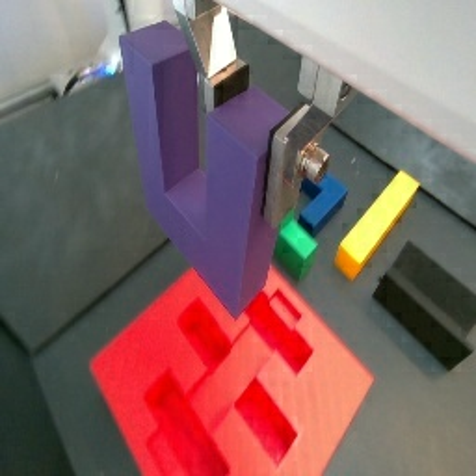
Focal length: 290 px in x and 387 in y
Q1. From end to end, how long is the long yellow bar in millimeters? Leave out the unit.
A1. 200

